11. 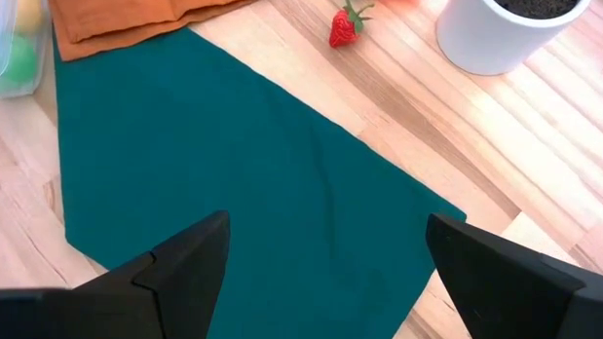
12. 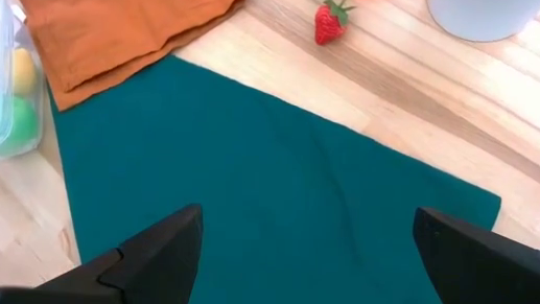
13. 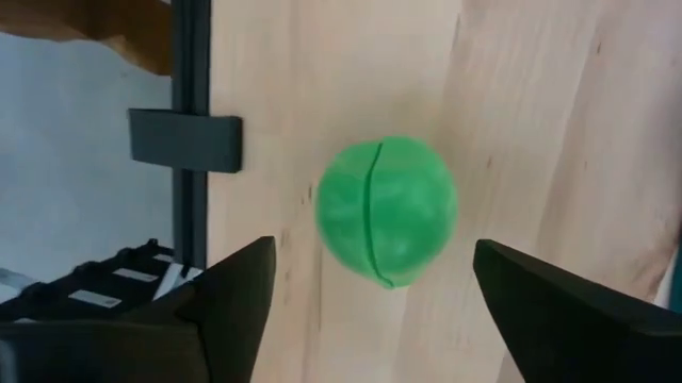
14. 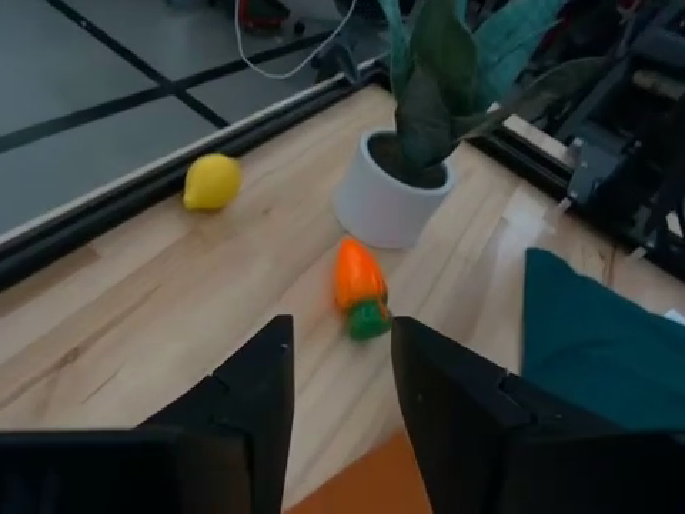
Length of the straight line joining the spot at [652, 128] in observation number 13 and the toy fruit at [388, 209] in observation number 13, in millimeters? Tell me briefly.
My estimate is 100 mm.
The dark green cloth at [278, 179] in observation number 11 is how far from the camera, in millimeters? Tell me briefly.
The depth is 291 mm.
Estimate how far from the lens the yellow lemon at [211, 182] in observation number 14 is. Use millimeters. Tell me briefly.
The camera is 376 mm from the yellow lemon at [211, 182] in observation number 14.
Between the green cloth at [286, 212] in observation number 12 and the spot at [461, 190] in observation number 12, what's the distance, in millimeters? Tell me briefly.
~144 mm
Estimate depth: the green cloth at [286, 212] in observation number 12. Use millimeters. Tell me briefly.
It's about 290 mm away.
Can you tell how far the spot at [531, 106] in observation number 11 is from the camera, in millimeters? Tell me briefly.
It's roughly 311 mm from the lens.
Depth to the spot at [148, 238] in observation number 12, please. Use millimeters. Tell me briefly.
The spot at [148, 238] in observation number 12 sits about 79 mm away.
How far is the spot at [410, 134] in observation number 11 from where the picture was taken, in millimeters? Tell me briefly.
That's 305 mm.
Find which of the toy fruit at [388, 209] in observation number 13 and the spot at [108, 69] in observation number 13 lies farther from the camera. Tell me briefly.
Farther: the spot at [108, 69] in observation number 13
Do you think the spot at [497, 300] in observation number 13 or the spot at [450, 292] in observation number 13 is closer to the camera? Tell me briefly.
The spot at [497, 300] in observation number 13, by the look of it.
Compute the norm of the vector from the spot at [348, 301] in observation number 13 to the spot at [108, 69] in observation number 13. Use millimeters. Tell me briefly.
Looks like 1085 mm.
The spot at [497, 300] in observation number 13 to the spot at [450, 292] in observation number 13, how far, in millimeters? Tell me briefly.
57 mm
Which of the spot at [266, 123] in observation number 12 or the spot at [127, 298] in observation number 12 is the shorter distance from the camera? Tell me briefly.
The spot at [127, 298] in observation number 12 is nearer.
